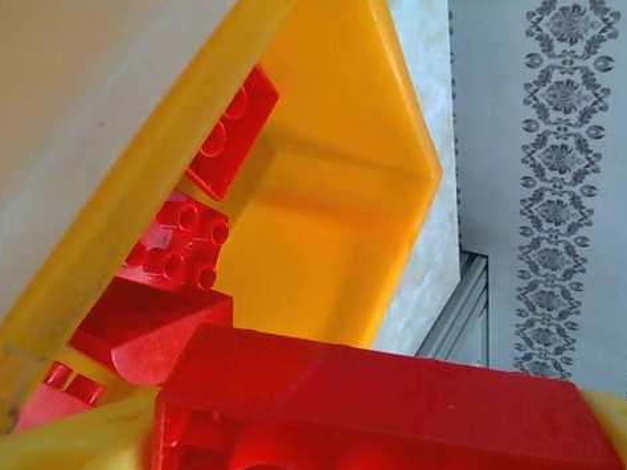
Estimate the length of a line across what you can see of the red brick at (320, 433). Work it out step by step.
True size ≈ 6.3 cm
Edges: (158, 433), (603, 433)
Size in the image = 603 - 158 = 445 px
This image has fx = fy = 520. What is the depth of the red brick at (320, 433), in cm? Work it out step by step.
Depth = focal length * true size / size in the image = 520 * 6.3 / 445 = 7.4 cm
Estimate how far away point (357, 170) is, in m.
0.22
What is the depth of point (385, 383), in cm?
7.7
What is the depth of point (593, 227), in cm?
49.7
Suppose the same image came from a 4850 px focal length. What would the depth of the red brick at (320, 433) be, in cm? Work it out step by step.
Depth = focal length * true size / size in the image = 4850 * 6.3 / 445 = 68.7 cm
